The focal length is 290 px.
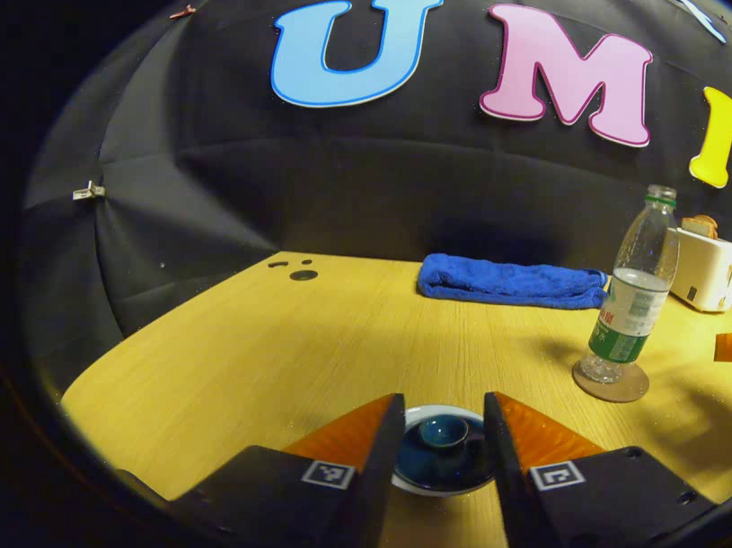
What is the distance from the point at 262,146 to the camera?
51.5 centimetres

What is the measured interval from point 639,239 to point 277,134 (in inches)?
23.55

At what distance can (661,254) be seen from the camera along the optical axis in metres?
0.14

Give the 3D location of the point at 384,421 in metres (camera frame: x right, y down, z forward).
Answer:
(0.004, 0.071, 0.108)

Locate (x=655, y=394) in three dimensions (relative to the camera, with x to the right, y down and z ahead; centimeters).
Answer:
(27.9, 14.8, 15.3)

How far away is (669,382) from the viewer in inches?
6.15

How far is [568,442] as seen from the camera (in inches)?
2.58

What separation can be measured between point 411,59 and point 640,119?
44.7 cm

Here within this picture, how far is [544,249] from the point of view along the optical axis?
1.594 ft

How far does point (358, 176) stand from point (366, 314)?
0.29 meters

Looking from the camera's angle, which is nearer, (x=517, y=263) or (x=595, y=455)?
(x=595, y=455)

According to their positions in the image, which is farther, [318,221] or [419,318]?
[318,221]

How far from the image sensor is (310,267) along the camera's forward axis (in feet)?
1.93

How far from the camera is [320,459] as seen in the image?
0.08 m

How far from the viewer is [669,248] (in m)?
0.13

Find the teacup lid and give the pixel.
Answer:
(443, 456)

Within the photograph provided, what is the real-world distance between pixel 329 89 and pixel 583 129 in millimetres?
461

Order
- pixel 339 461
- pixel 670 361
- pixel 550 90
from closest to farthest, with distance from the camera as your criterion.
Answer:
pixel 339 461 → pixel 670 361 → pixel 550 90
